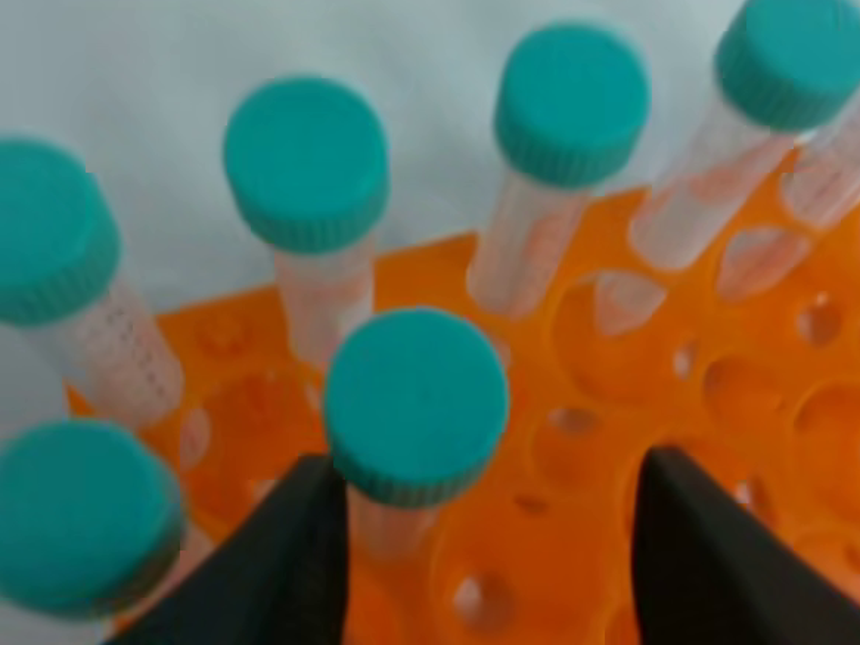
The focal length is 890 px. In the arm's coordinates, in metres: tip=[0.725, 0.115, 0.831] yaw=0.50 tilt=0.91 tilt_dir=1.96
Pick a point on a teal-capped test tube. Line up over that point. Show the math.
Teal-capped test tube: at (413, 400)
Going straight down, the gripper lands at: (432, 620)
Error right in the image ≈ -0.014 m
Error up in the image ≈ 0.001 m
Image right, in the arm's axes = (cos(yaw), sin(yaw)) = (cos(0.50), sin(0.50)) = (0.878, 0.479)
Image up, in the arm's axes = (-sin(yaw), cos(yaw)) = (-0.479, 0.878)
Move = error right * image right + error up * image up = -0.014 * (0.878, 0.479) + 0.001 * (-0.479, 0.878) = (-0.013, -0.006) m
Goal = tip + move = (0.725, 0.115) + (-0.013, -0.006) = (0.712, 0.109) m
Distance to move = sqrt((-0.013)^2 + (-0.006)^2) = 0.014 m
Lined up before moving (within 0.02 m)? 0.014 < 0.02, so yes
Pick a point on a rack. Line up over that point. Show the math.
Rack: at (729, 381)
Going straight down, the gripper lands at: (432, 620)
Error right in the image ≈ 0.056 m
Error up in the image ≈ 0.039 m
Image right, in the arm's axes = (cos(yaw), sin(yaw)) = (cos(0.50), sin(0.50)) = (0.878, 0.479)
Image up, in the arm's axes = (-sin(yaw), cos(yaw)) = (-0.479, 0.878)
Move = error right * image right + error up * image up = 0.056 * (0.878, 0.479) + 0.039 * (-0.479, 0.878) = (0.030, 0.061) m
Goal = tip + move = (0.725, 0.115) + (0.030, 0.061) = (0.755, 0.176) m
Distance to move = sqrt(0.030^2 + 0.061^2) = 0.068 m
Lined up before moving (within 0.02 m)? 0.068 >= 0.02, so no
